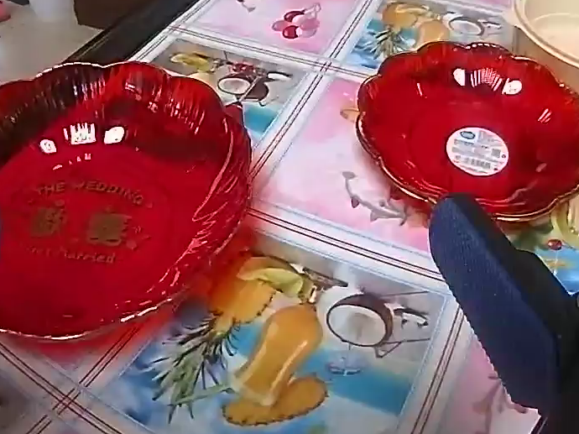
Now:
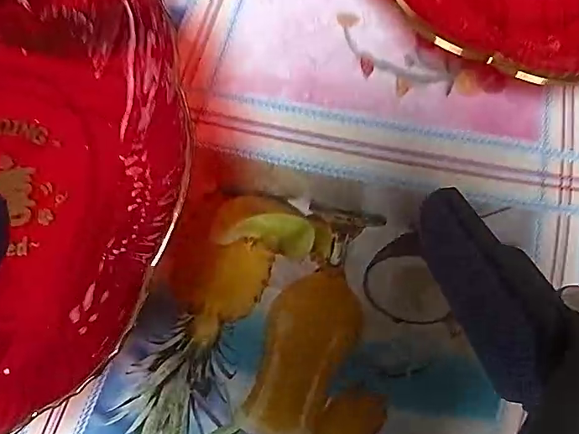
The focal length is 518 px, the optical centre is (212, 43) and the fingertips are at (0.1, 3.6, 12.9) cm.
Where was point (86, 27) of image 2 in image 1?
[189, 141]
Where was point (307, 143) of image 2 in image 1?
[308, 236]
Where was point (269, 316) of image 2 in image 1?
[264, 324]
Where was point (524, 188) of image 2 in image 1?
[440, 283]
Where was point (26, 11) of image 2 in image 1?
[152, 120]
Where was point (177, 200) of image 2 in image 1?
[223, 251]
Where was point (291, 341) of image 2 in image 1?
[275, 341]
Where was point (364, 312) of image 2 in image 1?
[323, 332]
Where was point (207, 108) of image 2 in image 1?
[252, 207]
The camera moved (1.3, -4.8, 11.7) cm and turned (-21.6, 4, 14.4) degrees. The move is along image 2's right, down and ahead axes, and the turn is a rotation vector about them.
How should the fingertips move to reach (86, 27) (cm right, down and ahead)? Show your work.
Match in image 1: (189, 141)
Lens distortion: small
With the camera's turn undone = (189, 141) rotated by (21.6, -4, -14.4) degrees = (153, -47)
Shift in y = -47 − 27 = -74 px
Pixels from centre = -47 − 43 = -90 px
Depth = (focal length × move down − pixels from centre × move ahead) ÷ shift = (518 × (-4.8) − (-90) × 11.7) ÷ (-74) = (-2486.4 − (-1053)) ÷ (-74) = -1433.4 ÷ (-74) = 19.4 cm
Right of the camera = (x − centre x) × depth ÷ focal length = (86 − 212) × 19.4 ÷ 518 = -4.7 cm
Down from the camera = (y − centre y) × depth ÷ focal length = (27 − 43) × 19.4 ÷ 518 = -0.6 cm
From the fingertips = (right, down, depth) − fingertips = (-4.7, -0.6, 19.4) − (0.1, 3.6, 12.9) = (-4.8, -4.2, 6.5) cm
Between the fingers? no
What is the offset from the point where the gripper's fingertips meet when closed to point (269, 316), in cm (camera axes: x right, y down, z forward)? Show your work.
Match in image 1: (264, 324)
Lens distortion: noticeable, but triangulation still works here
With the camera's turn undone = (264, 324) rotated by (21.6, -4, -14.4) degrees = (261, 92)
Shift in y = 92 − 316 = -224 px
Pixels from centre = 92 − 43 = 49 px
Depth = (focal length × move down − pixels from centre × move ahead) ÷ shift = (518 × (-4.8) − 49 × 11.7) ÷ (-224) = (-2486.4 − 573.3) ÷ (-224) = -3059.7 ÷ (-224) = 13.7 cm
Right of the camera ≈ 1.7 cm
Down from the camera ≈ 8.0 cm
From the fingertips = (right, down, depth) − fingertips = (1.7, 8.0, 13.7) − (0.1, 3.6, 12.9) = (1.6, 4.4, 0.8) cm
Between the fingers? no
